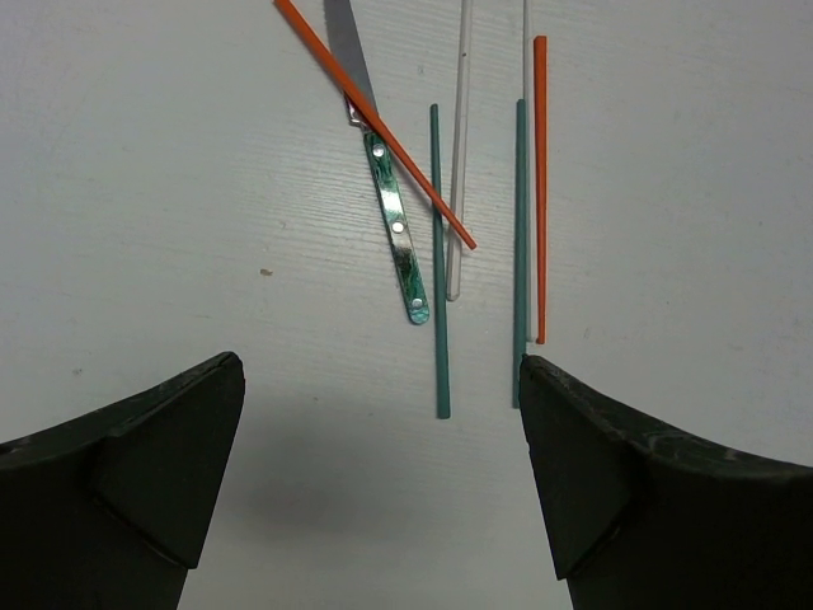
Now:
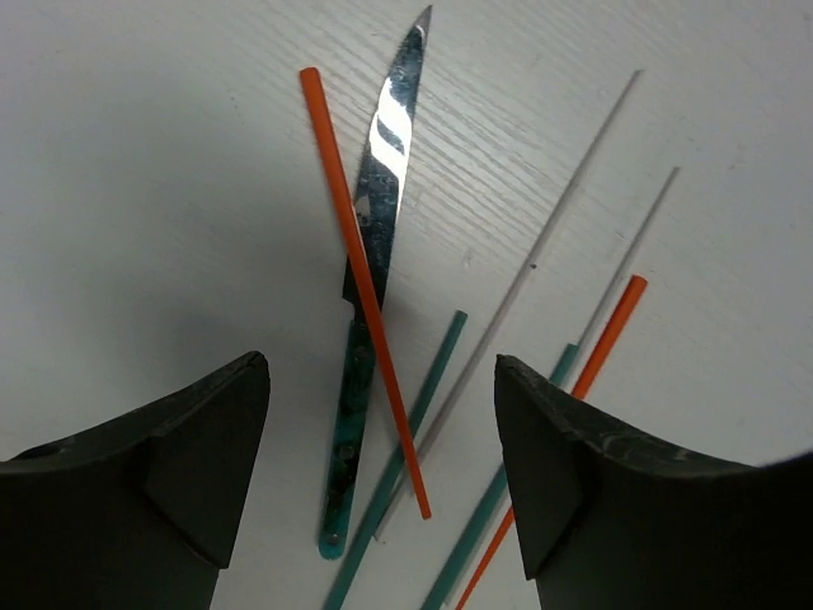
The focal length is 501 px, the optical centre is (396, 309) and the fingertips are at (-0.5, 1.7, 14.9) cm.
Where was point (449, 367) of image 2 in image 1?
[441, 144]
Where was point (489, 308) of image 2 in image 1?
[450, 95]
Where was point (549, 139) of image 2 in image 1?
out of view
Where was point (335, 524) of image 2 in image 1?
[413, 289]
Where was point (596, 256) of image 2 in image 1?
[504, 35]
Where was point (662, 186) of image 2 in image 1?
out of view
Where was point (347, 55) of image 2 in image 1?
out of view
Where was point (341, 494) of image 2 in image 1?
[407, 262]
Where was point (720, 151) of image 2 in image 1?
out of view
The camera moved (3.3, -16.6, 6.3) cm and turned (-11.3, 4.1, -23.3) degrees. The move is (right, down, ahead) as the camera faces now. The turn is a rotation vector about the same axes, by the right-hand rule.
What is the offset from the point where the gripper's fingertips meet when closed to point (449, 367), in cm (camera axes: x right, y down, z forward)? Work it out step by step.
In image 1: (441, 144)
Lens distortion: small
Without the rotation = (441, 144) rotated by (11.3, -4.1, 23.3) degrees = (495, 58)
Parallax in y = 58 - 367 = -309 px
Pixels from centre = 58 - 309 = -251 px
Depth = (focal length × move down - pixels from centre × move ahead) / parallax = (501 × (-16.6) - (-251) × 6.3) / (-309) = (-8316.6 - (-1581.3)) / (-309) = -6735.3 / (-309) = 21.8 cm
Right of the camera = (x - centre x) × depth / focal length = (449 - 396) × 21.8 / 501 = 2.3 cm
Down from the camera = (y - centre y) × depth / focal length = (367 - 309) × 21.8 / 501 = 2.5 cm
From the fingertips = (right, down, depth) - fingertips = (2.3, 2.5, 21.8) - (-0.5, 1.7, 14.9) = (2.8, 0.8, 6.9) cm
If I closed now, would that point be between the fingertips? no
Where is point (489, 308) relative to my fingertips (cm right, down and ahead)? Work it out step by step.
In image 1: (450, 95)
Lens distortion: small
Without the rotation = (450, 95) rotated by (11.3, -4.1, 23.3) degrees = (527, 9)
Parallax in y = 9 - 308 = -299 px
Pixels from centre = 9 - 309 = -300 px
Depth = (focal length × move down - pixels from centre × move ahead) / parallax = (501 × (-16.6) - (-300) × 6.3) / (-299) = (-8316.6 - (-1890)) / (-299) = -6426.6 / (-299) = 21.5 cm
Right of the camera = (x - centre x) × depth / focal length = (489 - 396) × 21.5 / 501 = 4.0 cm
Down from the camera = (y - centre y) × depth / focal length = (308 - 309) × 21.5 / 501 = 0.0 cm
From the fingertips = (right, down, depth) - fingertips = (4.0, 0.0, 21.5) - (-0.5, 1.7, 14.9) = (4.5, -1.7, 6.6) cm
If I closed now, would that point be between the fingertips? no
